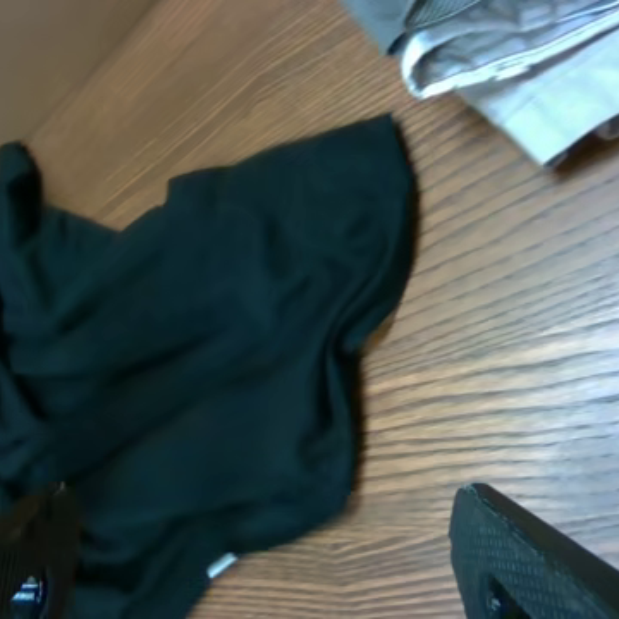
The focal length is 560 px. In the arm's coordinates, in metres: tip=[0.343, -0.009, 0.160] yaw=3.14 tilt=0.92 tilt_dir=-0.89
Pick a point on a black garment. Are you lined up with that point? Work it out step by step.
Black garment: pixel (155, 341)
Going straight down, the gripper lands at: (537, 471)
Offset right in the image ≈ -0.220 m
Offset up in the image ≈ 0.075 m
Image right, in the arm's axes = (cos(yaw), sin(yaw)) = (cos(3.14), sin(3.14)) = (-1.000, 0.002)
Image up, in the arm's axes = (-sin(yaw), cos(yaw)) = (-0.002, -1.000)
Move = offset right × image right + offset up × image up = -0.220 × (-1.000, 0.002) + 0.075 × (-0.002, -1.000) = (0.220, -0.075) m
New position = tip + move = (0.343, -0.009) + (0.220, -0.075) = (0.563, -0.084) m
Distance to move = √(0.220² + (-0.075)²) = 0.232 m
Lined up (within 0.02 m)? 0.232 ≥ 0.02, so no
